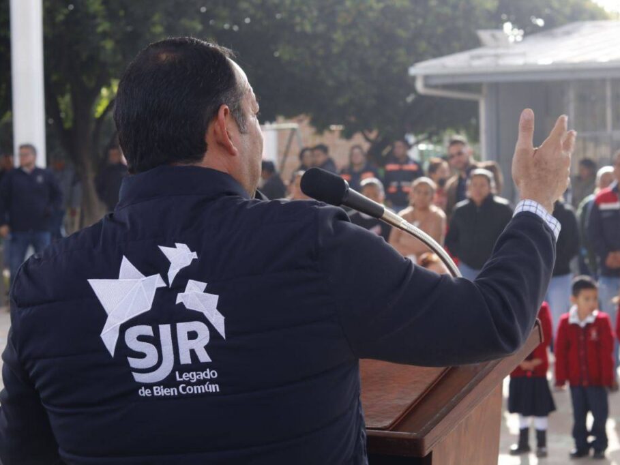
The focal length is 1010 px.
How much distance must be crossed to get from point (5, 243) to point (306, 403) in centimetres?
1214

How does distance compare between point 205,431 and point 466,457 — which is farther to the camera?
point 466,457

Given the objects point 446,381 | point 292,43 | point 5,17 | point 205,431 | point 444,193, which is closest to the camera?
point 205,431

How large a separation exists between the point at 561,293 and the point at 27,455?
286 inches

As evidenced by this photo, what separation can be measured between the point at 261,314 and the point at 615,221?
7585 millimetres

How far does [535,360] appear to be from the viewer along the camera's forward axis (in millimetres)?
6672

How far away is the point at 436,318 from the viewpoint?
1.61 m

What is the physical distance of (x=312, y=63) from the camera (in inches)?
832

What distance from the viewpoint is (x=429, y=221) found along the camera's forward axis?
940cm

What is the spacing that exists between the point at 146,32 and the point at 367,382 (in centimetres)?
1597

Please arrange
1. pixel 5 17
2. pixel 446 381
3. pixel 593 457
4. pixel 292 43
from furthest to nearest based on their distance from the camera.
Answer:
pixel 292 43
pixel 5 17
pixel 593 457
pixel 446 381

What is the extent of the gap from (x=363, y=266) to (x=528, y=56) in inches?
511

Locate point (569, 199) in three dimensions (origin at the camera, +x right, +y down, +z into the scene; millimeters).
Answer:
(3308, -422, 12884)

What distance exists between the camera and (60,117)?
20.1 m

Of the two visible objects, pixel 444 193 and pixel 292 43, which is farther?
pixel 292 43

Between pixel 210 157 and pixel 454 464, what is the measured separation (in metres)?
0.77

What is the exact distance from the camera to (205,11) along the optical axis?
19.2 metres

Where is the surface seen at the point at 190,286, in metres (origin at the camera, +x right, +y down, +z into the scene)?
(-0.19, 0.09, 1.62)

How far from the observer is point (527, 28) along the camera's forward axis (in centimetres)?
2731

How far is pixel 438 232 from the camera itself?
369 inches

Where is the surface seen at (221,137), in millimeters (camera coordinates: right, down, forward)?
(-156, -168, 1778)

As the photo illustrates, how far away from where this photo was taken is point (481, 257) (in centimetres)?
854

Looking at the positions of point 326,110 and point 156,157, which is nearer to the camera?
point 156,157
